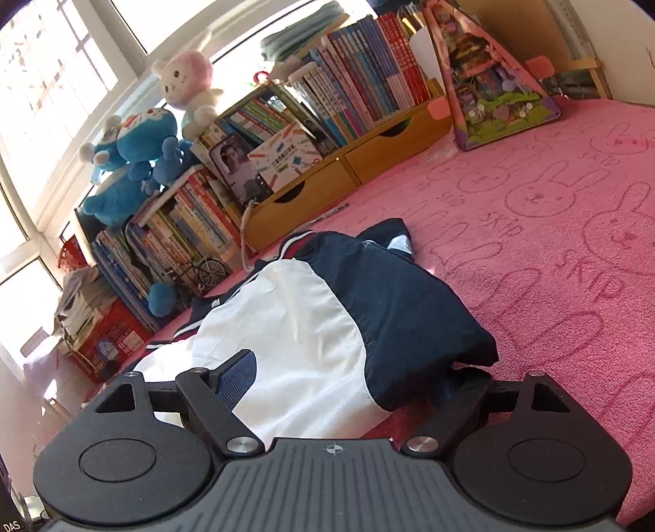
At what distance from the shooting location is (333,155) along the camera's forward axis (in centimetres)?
54.7

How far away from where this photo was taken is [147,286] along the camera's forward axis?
2.101 ft

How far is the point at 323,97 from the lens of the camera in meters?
0.52

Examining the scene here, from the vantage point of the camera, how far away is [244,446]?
55mm

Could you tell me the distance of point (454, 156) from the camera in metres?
0.42

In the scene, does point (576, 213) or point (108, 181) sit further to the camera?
point (108, 181)

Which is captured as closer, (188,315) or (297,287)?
(297,287)

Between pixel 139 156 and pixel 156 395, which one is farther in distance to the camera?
pixel 139 156

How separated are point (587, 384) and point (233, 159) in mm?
662

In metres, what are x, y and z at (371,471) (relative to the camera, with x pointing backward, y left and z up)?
(-0.049, -0.007, -0.035)

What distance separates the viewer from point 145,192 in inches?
23.41

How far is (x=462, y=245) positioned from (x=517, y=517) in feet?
0.73

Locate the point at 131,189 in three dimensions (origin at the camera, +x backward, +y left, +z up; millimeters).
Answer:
(-572, 466, 216)

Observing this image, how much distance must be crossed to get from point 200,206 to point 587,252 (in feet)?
2.19

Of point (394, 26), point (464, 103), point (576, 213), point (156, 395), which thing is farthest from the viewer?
point (394, 26)

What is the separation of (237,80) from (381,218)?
0.51 metres

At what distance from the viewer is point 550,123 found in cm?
31.2

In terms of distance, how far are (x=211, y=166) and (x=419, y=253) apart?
1.781 ft

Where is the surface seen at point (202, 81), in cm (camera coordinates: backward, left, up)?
(-53.8, 29.8, 45.5)

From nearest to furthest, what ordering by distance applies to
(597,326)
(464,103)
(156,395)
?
(156,395) → (597,326) → (464,103)

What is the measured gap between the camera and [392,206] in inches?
15.71

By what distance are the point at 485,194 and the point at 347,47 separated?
457mm

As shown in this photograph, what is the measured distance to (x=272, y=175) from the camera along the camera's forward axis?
558 millimetres
